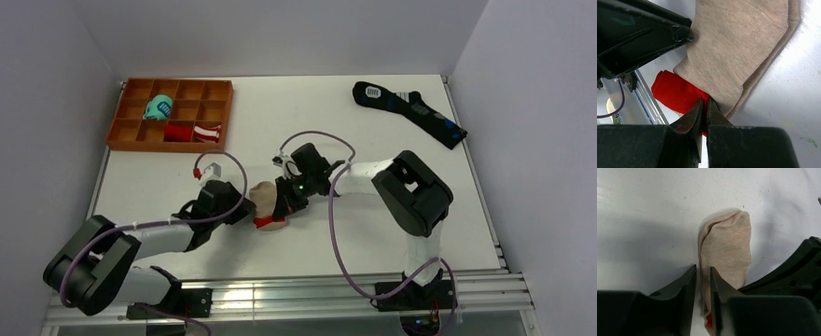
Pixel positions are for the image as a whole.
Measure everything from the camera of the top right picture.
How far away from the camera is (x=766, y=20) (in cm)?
8.4

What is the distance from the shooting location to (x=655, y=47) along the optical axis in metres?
0.126

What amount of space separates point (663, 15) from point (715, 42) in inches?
2.22

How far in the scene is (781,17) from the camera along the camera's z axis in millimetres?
77

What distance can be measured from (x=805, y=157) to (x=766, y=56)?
0.082 metres

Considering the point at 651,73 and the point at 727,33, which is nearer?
the point at 727,33

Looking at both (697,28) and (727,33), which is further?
(697,28)

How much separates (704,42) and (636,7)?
6.5cm

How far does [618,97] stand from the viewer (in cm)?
55.3

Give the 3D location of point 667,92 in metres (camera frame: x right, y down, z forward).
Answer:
(-0.048, 0.010, 0.147)

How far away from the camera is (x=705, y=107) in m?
0.123

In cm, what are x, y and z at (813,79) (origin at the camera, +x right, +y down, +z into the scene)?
(6.3, -0.2, 8.5)

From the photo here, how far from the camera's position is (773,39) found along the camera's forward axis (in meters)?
0.084

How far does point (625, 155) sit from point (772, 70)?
0.098m

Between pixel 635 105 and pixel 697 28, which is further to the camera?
pixel 635 105

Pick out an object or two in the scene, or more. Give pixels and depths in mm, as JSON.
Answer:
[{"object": "beige fabric", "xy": [737, 45], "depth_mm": 103}]

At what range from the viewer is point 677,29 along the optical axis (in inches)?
4.70

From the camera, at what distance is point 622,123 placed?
682mm
